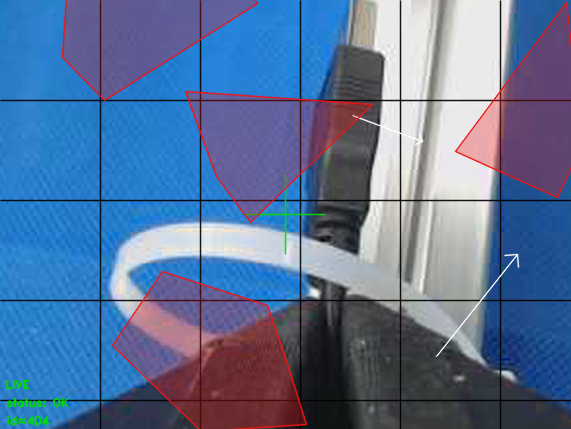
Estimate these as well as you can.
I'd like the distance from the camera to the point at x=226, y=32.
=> Approximately 26.5 cm.
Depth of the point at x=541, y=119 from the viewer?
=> Approximately 25.7 cm.
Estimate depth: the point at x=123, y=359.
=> Approximately 23.2 cm.
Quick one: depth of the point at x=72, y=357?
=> Approximately 23.1 cm.
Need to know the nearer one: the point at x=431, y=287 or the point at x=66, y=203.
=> The point at x=431, y=287.
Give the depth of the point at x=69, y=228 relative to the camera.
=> Approximately 24.4 cm.
